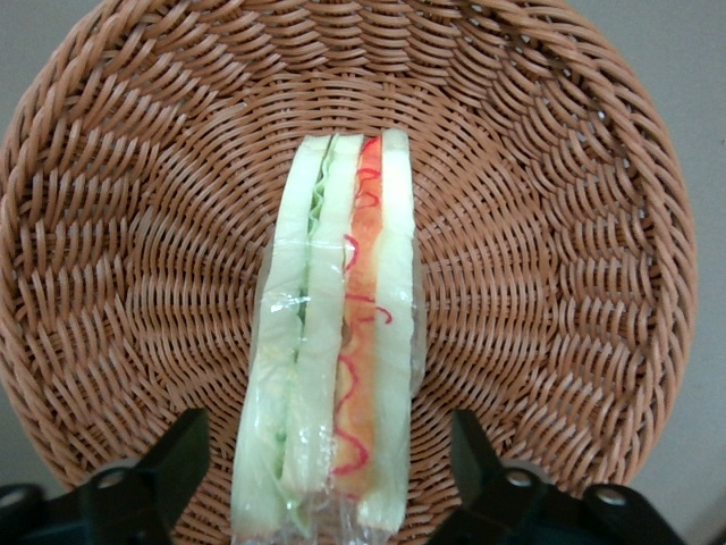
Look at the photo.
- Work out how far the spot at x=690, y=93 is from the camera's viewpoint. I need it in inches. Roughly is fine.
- approx. 8in
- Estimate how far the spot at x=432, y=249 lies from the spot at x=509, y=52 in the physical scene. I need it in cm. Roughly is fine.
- approx. 9cm
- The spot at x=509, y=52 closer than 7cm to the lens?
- nope
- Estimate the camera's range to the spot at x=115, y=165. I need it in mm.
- approx. 199mm
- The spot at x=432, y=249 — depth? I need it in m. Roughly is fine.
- approx. 0.21m
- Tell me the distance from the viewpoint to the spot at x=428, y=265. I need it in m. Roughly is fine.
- approx. 0.22m
